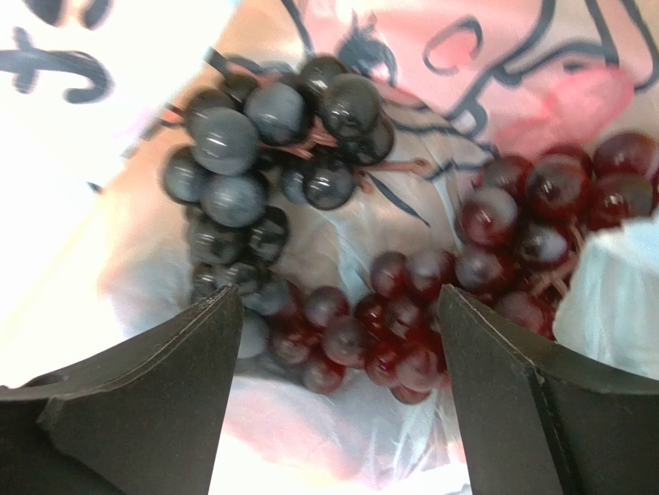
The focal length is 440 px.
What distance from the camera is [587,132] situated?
0.167m

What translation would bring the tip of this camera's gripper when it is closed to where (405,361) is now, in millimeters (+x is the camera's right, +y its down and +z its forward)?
(28, 31, 34)

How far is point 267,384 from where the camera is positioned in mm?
208

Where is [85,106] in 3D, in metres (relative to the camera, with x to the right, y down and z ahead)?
(-0.100, -0.058, 0.182)

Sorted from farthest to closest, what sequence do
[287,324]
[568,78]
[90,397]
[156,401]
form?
[287,324] > [568,78] > [156,401] > [90,397]

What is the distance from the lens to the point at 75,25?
0.166 metres

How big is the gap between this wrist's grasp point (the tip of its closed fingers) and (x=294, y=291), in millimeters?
55

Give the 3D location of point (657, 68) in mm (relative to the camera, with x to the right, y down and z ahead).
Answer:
(118, -64, 154)

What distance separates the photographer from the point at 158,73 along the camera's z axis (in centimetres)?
17.2

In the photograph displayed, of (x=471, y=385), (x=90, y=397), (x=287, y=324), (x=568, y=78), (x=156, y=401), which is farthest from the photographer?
(x=287, y=324)

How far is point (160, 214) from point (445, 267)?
0.128 meters

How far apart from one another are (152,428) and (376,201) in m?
0.131

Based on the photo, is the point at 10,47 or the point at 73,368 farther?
the point at 10,47

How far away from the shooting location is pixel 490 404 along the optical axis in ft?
0.310

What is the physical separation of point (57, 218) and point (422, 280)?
0.171m

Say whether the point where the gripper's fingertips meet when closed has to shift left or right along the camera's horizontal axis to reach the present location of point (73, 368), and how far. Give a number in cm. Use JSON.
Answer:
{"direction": "left", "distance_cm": 5.3}

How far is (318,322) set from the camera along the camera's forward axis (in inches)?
7.69

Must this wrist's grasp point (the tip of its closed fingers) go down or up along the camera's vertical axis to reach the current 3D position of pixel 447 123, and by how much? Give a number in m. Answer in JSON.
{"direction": "up", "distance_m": 0.065}

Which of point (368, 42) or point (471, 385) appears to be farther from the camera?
point (368, 42)

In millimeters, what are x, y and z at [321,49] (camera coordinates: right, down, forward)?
(-3, -73, 161)

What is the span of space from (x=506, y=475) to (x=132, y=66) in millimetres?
182

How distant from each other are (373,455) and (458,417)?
0.116m

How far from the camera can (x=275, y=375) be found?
0.206m

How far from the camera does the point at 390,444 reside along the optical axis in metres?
0.221

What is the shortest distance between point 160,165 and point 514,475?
172 millimetres

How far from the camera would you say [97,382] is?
0.074 meters

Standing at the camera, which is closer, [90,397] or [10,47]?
[90,397]
